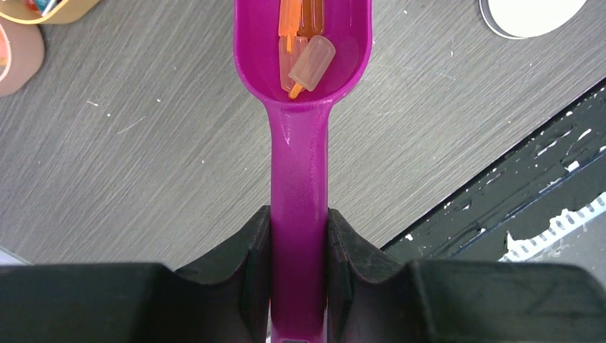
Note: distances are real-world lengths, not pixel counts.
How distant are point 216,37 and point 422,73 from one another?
0.622 ft

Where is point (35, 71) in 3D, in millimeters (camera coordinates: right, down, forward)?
(-247, -95, 282)

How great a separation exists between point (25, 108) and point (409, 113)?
382 millimetres

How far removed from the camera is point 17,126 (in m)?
0.315

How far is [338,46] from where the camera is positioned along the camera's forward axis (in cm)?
14.3

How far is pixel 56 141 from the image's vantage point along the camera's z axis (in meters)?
0.320

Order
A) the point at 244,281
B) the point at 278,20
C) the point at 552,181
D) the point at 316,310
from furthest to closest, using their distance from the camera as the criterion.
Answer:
the point at 552,181, the point at 278,20, the point at 316,310, the point at 244,281

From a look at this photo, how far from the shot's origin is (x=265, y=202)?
343mm

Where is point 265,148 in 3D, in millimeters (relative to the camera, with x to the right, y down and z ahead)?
(-38, -26, 317)

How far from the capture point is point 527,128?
0.299 metres

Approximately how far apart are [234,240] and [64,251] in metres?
0.403

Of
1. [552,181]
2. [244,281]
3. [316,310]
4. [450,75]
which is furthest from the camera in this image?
[552,181]

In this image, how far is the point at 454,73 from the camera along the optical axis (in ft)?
0.922

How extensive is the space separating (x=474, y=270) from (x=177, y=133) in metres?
0.319

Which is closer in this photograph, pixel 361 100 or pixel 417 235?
pixel 361 100

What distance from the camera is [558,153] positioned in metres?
0.308

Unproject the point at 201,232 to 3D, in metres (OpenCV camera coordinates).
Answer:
(-0.119, 0.069, 0.362)

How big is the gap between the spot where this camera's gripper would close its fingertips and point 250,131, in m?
0.178

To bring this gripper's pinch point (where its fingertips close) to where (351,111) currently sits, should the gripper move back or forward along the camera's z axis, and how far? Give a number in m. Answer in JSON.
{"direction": "forward", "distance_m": 0.149}

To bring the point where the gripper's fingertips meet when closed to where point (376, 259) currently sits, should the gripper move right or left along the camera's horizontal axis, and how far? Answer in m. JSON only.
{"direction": "right", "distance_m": 0.022}

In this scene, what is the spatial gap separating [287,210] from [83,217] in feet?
1.142

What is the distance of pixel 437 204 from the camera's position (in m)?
0.338

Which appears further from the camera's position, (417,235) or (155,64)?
(417,235)

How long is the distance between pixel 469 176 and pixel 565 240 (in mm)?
145

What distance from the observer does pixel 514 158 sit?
0.312 m

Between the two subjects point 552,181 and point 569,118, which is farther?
point 552,181

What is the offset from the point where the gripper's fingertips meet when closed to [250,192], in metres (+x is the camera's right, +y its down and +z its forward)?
(-0.055, 0.003, 0.189)
